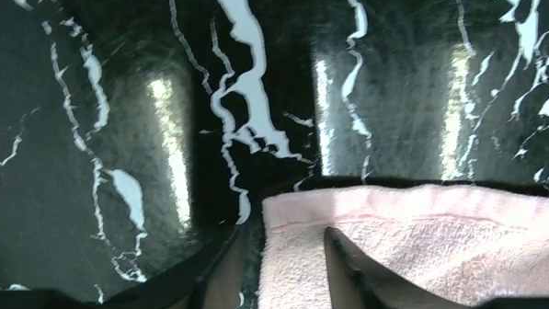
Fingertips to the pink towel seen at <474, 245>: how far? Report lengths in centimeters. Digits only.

8.6

